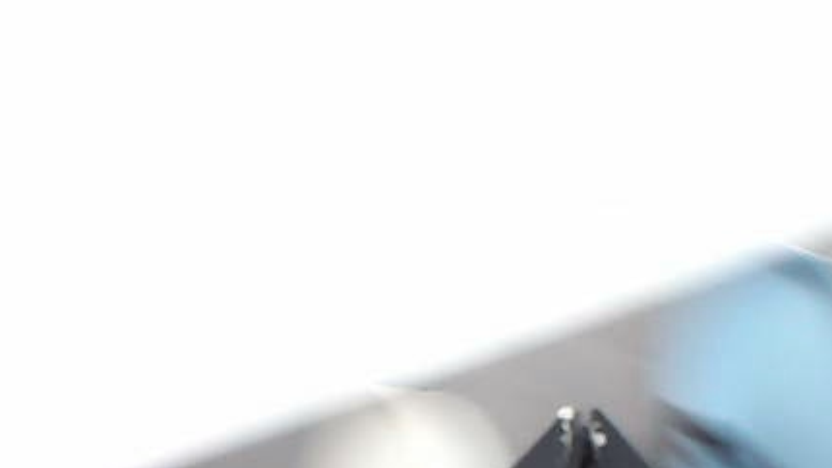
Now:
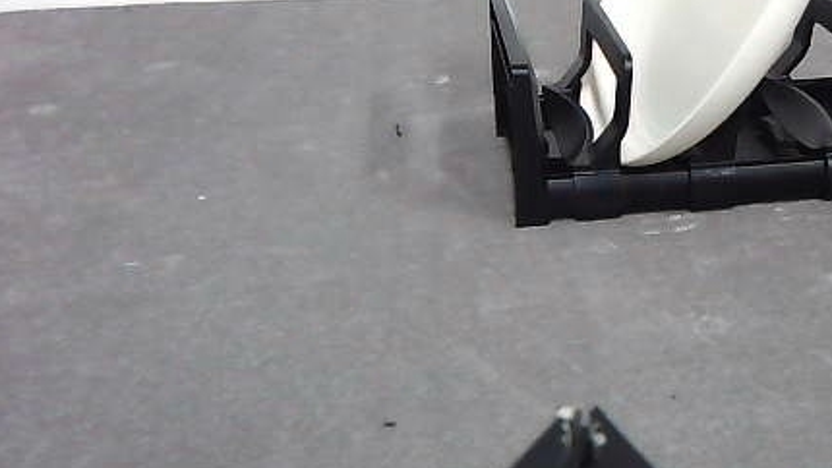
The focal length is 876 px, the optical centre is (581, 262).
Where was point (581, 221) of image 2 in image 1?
out of view
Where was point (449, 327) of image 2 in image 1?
out of view
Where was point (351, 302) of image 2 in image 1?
out of view
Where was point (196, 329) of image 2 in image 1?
out of view
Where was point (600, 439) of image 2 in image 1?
on the gripper
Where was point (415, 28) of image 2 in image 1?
out of view
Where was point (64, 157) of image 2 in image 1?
out of view
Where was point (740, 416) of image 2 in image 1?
out of view
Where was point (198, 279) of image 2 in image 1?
out of view
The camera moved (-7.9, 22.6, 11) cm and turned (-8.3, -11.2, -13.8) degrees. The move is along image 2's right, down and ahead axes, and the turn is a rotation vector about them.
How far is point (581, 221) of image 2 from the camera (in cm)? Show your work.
Match in image 1: out of view, so can't triangulate
Depth ≈ 42.3 cm
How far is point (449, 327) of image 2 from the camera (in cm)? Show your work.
Match in image 1: out of view, so can't triangulate
Depth ≈ 35.1 cm
